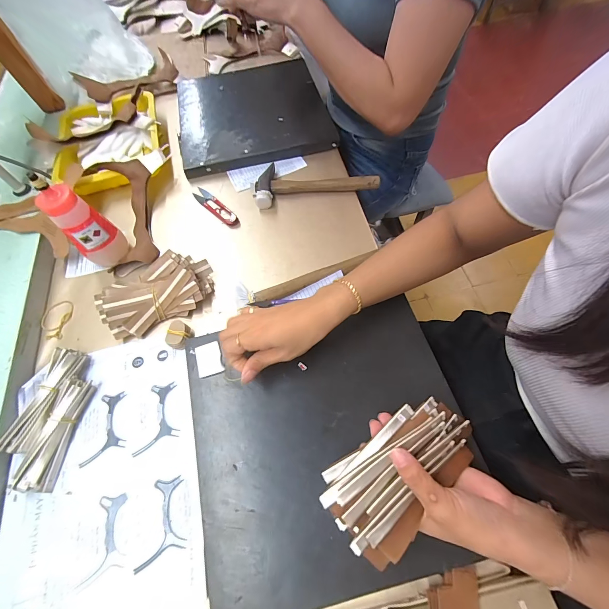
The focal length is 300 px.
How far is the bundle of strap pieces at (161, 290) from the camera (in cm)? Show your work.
Edge pixels: (104, 324), (209, 264)
Real size ≈ 17.8 cm
Apparent size = √((209 − 104)² + (324 − 264)²) = 121 px
Depth = focal length × real size / apparent size = 300 × 17.8 / 121 = 44.1 cm
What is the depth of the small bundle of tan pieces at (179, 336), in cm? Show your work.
Edge pixels: (186, 324), (168, 345)
Real size ≈ 3.9 cm
Apparent size = √((186 − 168)² + (345 − 324)²) = 28 px
Depth = focal length × real size / apparent size = 300 × 3.9 / 28 = 41.8 cm
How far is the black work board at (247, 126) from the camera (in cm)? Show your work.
Edge pixels: (178, 137), (326, 108)
Real size ≈ 31.9 cm
Apparent size = √((326 − 178)² + (137 − 108)²) = 151 px
Depth = focal length × real size / apparent size = 300 × 31.9 / 151 = 63.4 cm
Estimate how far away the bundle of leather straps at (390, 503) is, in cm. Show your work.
Edge pixels: (449, 410), (349, 548)
Real size ≈ 15.7 cm
Apparent size = √((449 − 349)² + (548 − 410)²) = 170 px
Depth = focal length × real size / apparent size = 300 × 15.7 / 170 = 27.7 cm
